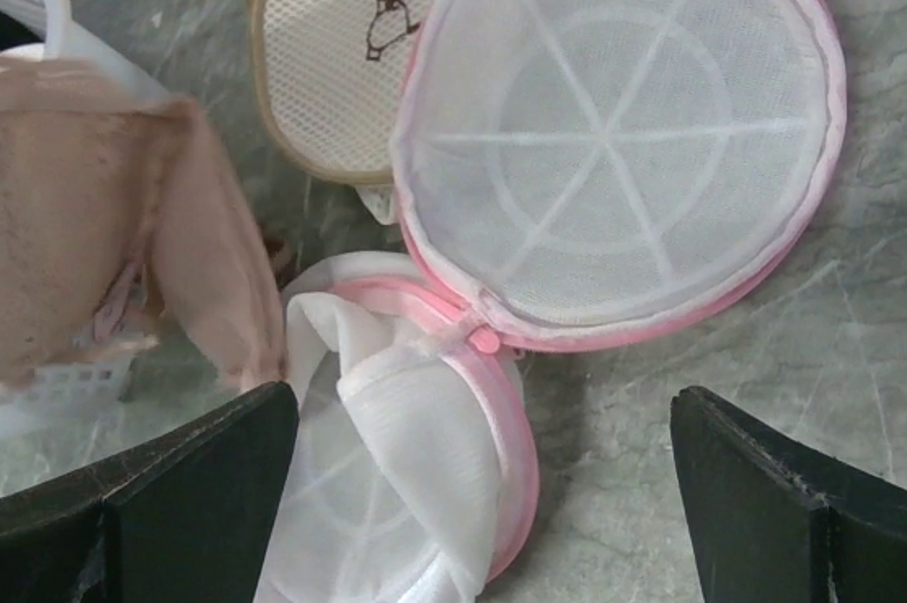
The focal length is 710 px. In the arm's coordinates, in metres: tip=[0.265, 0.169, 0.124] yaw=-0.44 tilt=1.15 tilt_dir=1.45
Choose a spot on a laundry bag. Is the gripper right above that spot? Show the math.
Laundry bag: at (620, 132)
Going straight down, the gripper lands at: (689, 417)
Error right in the picture ≈ -0.016 m
Error up in the picture ≈ 0.103 m
Picture right, in the arm's axes = (cos(yaw), sin(yaw)) = (cos(-0.44), sin(-0.44)) = (0.905, -0.426)
Picture up, in the arm's axes = (-sin(yaw), cos(yaw)) = (0.426, 0.905)
Move = error right × picture right + error up × picture up = -0.016 × (0.905, -0.426) + 0.103 × (0.426, 0.905) = (0.029, 0.100) m
New position = tip + move = (0.265, 0.169) + (0.029, 0.100) = (0.294, 0.269) m
Distance to move = √(0.029² + 0.100²) = 0.104 m
Lined up (within 0.02 m)? 0.104 ≥ 0.02, so no
